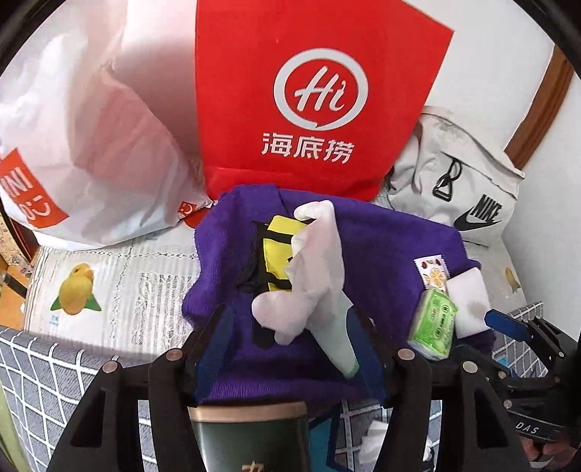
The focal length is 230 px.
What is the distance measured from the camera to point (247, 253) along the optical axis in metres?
0.235

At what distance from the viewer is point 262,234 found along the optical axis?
8.87 inches

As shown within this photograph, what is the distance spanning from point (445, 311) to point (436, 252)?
11.2cm

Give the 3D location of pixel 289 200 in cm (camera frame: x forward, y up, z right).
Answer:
(26.5, 4.1, -0.1)

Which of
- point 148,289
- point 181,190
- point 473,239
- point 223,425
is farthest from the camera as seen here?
point 473,239

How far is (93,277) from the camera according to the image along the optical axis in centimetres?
19.1

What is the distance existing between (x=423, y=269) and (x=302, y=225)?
18.0 cm

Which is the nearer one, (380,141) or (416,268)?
(380,141)

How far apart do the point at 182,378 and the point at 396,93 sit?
0.856 feet

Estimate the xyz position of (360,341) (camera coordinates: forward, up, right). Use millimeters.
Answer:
(91, -46, 31)

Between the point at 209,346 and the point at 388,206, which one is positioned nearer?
the point at 209,346

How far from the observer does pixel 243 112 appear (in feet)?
0.634

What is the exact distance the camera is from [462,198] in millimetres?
272

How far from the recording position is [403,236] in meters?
0.295

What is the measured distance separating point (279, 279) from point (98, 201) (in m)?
0.178

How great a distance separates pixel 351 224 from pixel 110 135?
27.6cm

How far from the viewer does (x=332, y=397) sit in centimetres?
14.4

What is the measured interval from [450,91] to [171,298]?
53.5 cm

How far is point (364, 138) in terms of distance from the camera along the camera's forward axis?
0.730 ft

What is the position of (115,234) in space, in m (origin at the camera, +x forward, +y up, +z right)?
(0.192, 0.004, -0.183)

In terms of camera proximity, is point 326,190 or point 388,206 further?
point 388,206

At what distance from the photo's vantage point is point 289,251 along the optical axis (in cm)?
22.5

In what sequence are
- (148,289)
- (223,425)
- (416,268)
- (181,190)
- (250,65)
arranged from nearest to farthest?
1. (223,425)
2. (250,65)
3. (148,289)
4. (181,190)
5. (416,268)
